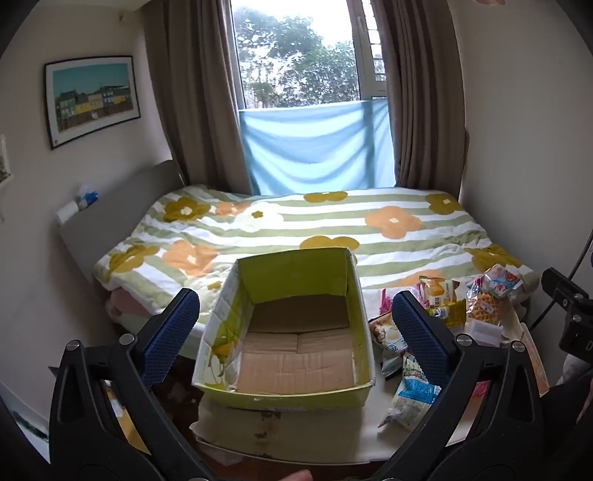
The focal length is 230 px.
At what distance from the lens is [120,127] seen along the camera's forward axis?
3.467ft

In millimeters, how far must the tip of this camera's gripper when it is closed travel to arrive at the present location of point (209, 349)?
290

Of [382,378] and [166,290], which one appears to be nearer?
[382,378]

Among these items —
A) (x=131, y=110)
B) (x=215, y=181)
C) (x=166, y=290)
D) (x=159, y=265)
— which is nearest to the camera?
(x=166, y=290)

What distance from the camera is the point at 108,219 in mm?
951

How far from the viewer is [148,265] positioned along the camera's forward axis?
0.803 metres

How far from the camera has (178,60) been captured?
1.155 meters

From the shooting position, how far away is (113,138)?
102.0 cm

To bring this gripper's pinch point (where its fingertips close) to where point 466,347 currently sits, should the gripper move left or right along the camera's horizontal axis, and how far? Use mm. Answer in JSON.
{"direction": "right", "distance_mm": 62}

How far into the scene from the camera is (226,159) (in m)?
1.588

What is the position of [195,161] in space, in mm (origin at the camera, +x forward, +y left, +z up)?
(1574, 769, 487)

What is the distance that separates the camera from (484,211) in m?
1.031

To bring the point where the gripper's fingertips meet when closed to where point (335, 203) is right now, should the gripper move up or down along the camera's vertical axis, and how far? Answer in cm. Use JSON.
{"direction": "up", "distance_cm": 16.0}

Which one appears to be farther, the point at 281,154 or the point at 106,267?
the point at 281,154

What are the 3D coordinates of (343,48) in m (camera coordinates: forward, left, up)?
(1.224, -0.326, 1.245)

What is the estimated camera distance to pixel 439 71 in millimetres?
985

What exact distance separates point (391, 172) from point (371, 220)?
0.699m

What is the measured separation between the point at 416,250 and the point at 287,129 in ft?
3.914

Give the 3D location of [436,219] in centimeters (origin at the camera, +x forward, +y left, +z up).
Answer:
(103.9, -73.3, 2.8)

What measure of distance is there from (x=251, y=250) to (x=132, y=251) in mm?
636

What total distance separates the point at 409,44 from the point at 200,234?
1.674 metres

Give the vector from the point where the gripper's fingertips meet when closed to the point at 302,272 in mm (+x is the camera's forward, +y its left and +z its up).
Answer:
(383, -15, -74)

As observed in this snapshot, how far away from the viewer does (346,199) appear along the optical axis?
4.356 ft

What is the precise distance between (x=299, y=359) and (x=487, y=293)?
18.27 inches

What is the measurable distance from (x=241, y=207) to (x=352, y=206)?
2.243 ft

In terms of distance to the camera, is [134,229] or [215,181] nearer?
[134,229]

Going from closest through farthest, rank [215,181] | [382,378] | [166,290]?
1. [382,378]
2. [166,290]
3. [215,181]
